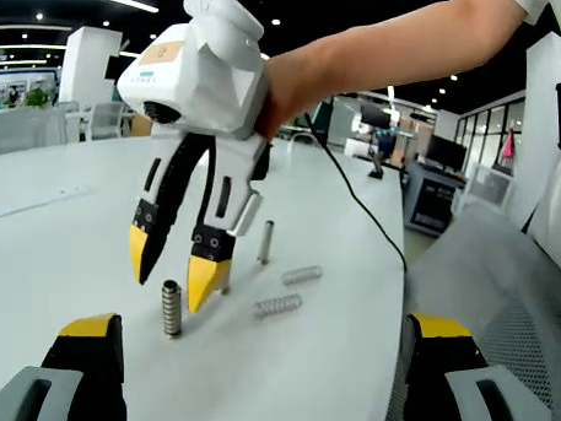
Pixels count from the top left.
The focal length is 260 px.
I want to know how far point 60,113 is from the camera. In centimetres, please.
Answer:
About 74.8 cm
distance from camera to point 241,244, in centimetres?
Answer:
About 37.2 cm
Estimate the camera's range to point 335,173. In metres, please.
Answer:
About 1.052 m
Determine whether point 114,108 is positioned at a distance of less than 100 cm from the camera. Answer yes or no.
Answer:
No
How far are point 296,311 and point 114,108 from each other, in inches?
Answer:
About 129.5 in
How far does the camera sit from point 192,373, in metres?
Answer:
About 0.164 m
